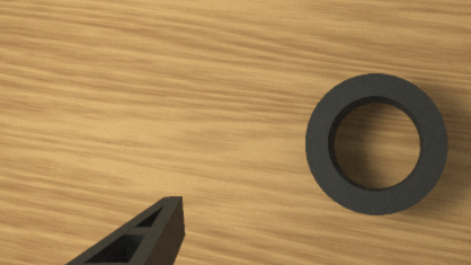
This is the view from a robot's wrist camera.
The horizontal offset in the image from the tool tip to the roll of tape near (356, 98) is 33 millimetres right.
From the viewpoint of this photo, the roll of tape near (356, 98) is 402 millimetres away.
